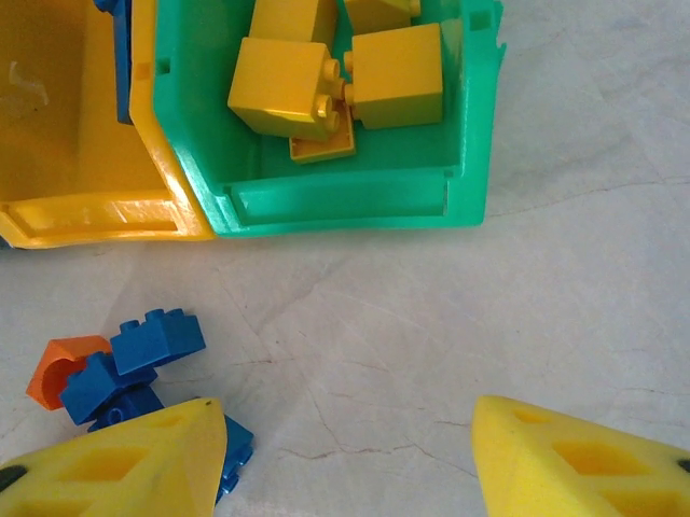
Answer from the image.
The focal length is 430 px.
Looking through the camera, the yellow brick at (295, 21) is about 19 cm away.
The off-center distance of the hollow yellow lego at (394, 65) from the gripper centerline is 2 cm right.
For the fingers to line up with the yellow bin at (80, 178), the hand should shift 16 cm left.
The approach-axis offset between the TCP and the hollow yellow lego at (394, 65) is 13 cm.
I need to move sideways to line up with the yellow brick at (295, 21), and the move is 2 cm left.
In the gripper's forward direction, the gap from the tips to the yellow bin at (80, 178) measures 18 cm.
